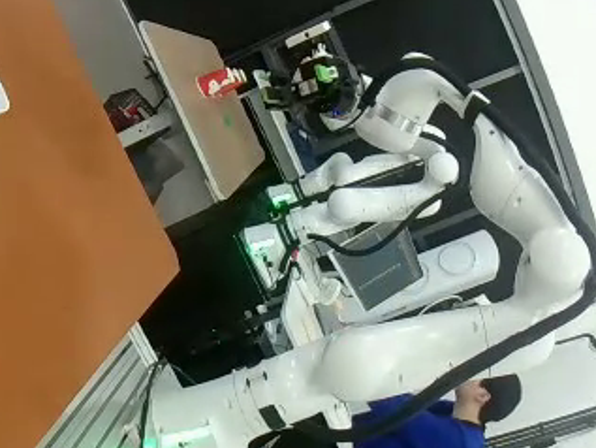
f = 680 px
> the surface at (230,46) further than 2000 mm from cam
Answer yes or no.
yes
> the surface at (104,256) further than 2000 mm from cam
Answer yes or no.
no
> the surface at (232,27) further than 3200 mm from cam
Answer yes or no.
yes
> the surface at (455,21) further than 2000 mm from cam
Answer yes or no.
yes
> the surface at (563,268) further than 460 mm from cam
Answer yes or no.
yes
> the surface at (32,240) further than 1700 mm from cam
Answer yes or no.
no
